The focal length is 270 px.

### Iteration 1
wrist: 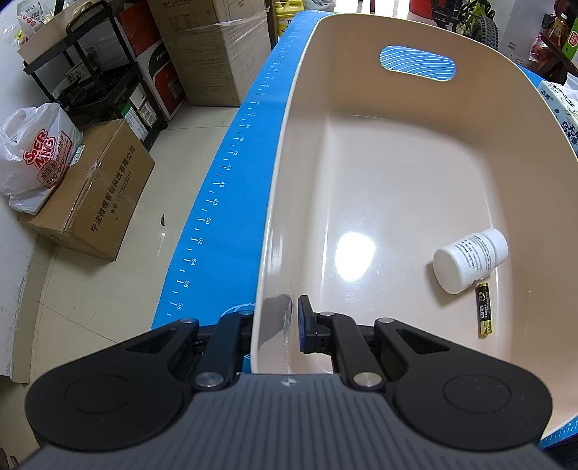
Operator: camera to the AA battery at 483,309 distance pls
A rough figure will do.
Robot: 0.18 meters
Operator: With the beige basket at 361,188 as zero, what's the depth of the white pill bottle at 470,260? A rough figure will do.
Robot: -0.07 meters
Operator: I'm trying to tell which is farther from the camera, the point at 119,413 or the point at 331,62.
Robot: the point at 331,62

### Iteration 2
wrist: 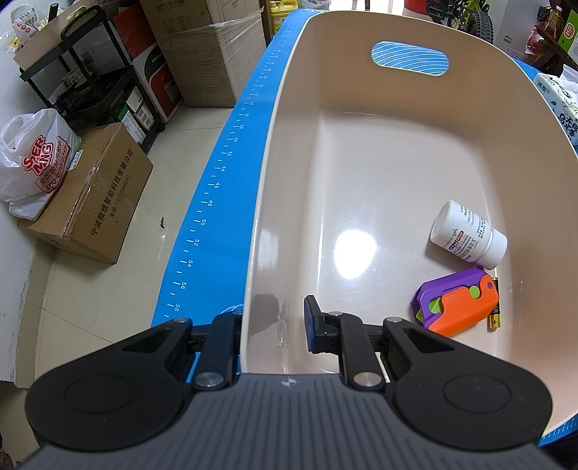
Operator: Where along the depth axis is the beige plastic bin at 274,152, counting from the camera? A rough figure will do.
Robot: 0.12 meters

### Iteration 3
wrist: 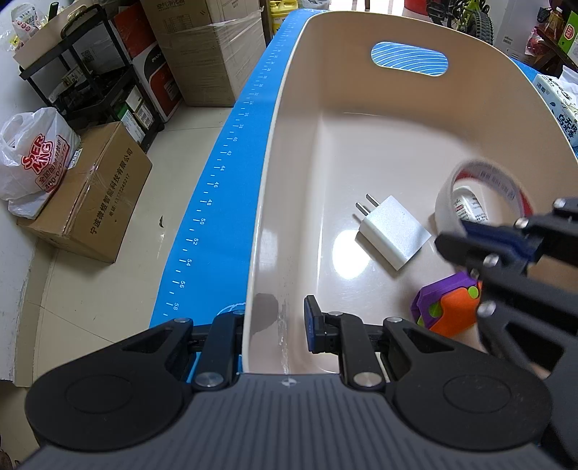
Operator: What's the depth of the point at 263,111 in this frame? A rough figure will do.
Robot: 0.28 meters
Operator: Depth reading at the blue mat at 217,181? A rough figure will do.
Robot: 0.24 meters
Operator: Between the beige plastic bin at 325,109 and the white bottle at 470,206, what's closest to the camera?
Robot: the white bottle
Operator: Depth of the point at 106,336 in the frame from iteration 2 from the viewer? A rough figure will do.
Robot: 0.64 meters
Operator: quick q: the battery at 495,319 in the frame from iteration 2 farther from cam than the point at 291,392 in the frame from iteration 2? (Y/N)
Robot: Y
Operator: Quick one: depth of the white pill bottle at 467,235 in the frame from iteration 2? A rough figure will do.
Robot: 0.17 meters
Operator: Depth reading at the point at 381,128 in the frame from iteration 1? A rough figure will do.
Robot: 0.26 meters
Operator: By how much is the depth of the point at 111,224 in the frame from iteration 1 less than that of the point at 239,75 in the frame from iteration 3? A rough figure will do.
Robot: 0.18 meters
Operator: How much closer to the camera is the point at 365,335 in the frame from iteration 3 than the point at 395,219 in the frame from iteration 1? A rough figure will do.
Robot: 0.14 meters
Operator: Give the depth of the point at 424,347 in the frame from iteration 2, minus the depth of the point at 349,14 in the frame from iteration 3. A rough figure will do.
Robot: -0.10 meters
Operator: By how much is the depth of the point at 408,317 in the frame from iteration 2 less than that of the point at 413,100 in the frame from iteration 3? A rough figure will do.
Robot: 0.06 meters
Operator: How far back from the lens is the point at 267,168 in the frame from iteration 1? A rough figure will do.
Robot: 0.24 meters
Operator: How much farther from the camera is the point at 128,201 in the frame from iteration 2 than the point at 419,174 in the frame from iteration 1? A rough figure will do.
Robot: 0.52 meters
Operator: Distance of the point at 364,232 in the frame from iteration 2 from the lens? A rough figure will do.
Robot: 0.22 meters
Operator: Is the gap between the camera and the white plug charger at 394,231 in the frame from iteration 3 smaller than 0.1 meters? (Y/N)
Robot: N
